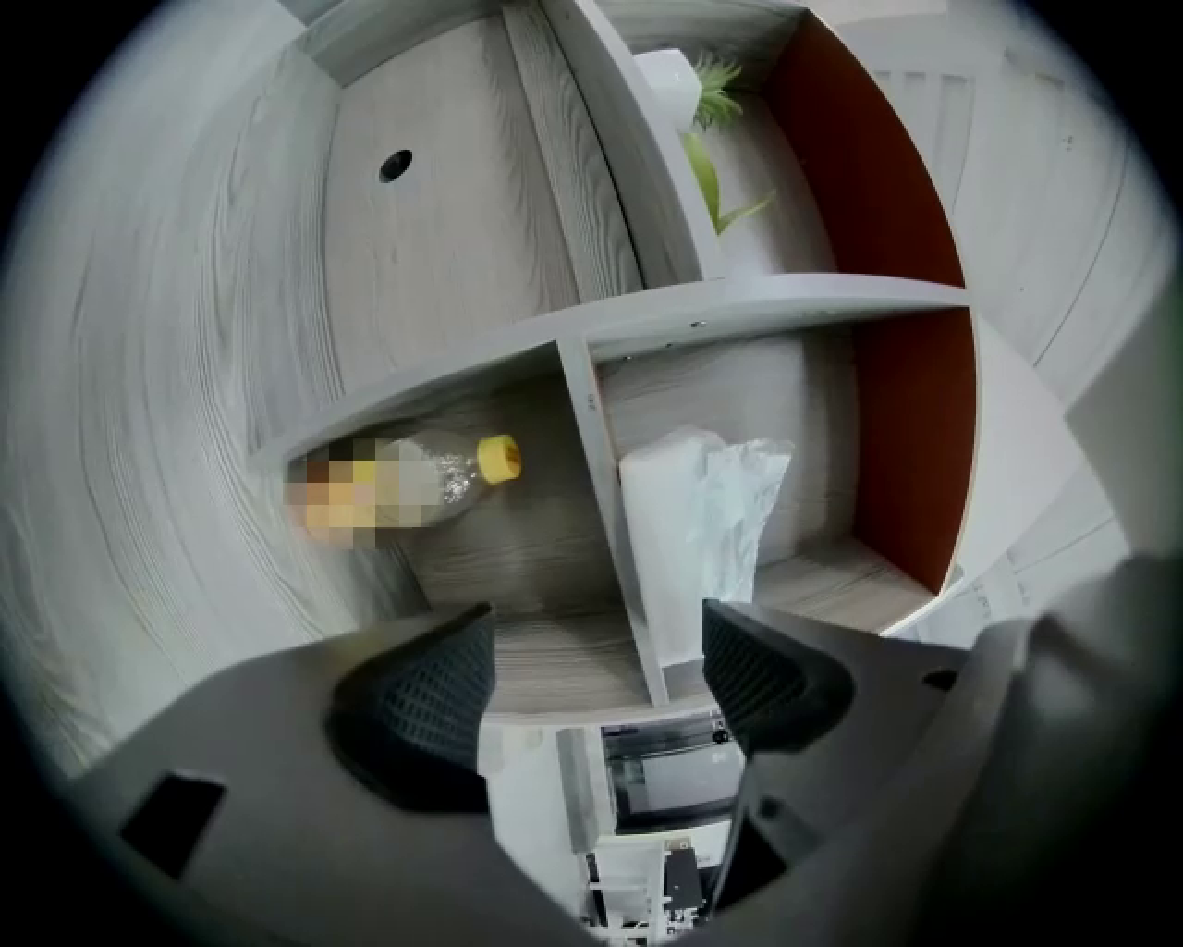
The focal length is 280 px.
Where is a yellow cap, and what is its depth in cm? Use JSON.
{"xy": [500, 459], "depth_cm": 16.4}
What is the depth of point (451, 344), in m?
0.23
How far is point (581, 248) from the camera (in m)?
0.20
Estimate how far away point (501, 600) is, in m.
0.30
